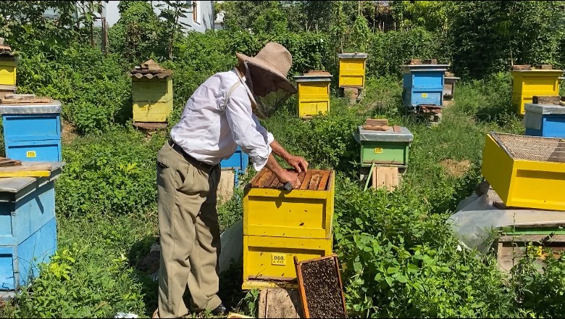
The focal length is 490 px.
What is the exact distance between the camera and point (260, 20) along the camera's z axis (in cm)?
1418

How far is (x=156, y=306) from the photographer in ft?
10.8

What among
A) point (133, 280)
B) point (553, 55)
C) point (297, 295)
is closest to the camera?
point (297, 295)

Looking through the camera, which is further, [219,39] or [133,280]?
[219,39]

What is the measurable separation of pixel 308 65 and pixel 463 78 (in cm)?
365

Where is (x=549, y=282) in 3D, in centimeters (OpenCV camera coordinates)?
(154, 71, 282)

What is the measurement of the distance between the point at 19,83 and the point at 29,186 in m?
6.25

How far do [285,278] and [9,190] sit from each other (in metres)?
1.67

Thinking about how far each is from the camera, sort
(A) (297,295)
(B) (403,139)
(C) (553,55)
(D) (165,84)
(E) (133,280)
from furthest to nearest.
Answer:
(C) (553,55), (D) (165,84), (B) (403,139), (E) (133,280), (A) (297,295)

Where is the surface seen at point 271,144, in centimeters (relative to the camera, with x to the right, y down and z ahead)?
(-7, -9, 304)

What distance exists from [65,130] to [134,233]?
13.6 ft

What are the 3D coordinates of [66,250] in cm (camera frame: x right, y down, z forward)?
(-152, 64, 345)

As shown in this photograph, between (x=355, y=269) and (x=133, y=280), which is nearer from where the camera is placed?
(x=355, y=269)

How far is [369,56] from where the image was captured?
11.8 m

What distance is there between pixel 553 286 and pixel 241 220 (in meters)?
2.27

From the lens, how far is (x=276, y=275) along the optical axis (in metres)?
2.99

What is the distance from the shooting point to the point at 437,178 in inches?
237

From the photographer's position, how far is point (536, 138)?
14.9 ft

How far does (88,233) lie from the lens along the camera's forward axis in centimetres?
435

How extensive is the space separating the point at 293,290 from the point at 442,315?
851 mm

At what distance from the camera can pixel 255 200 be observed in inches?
114

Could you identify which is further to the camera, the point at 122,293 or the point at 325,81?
the point at 325,81

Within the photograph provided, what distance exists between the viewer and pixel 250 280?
9.84 feet
